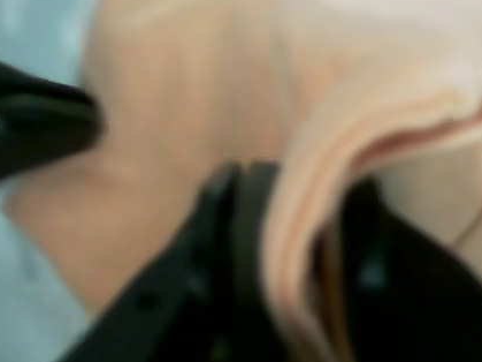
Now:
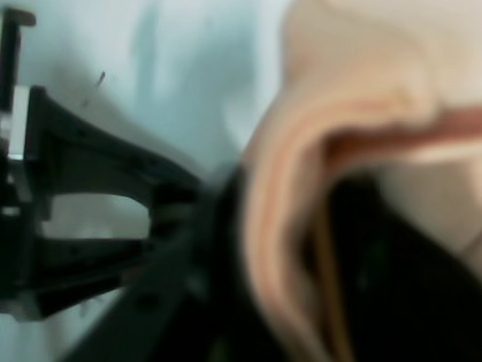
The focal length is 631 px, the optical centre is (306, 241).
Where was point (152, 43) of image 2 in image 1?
out of view
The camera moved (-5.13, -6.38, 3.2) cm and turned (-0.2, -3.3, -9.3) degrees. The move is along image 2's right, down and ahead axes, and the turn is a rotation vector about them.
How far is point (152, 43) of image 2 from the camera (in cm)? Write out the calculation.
Match in image 1: out of view, so can't triangulate
Estimated depth ≈ 33.0 cm
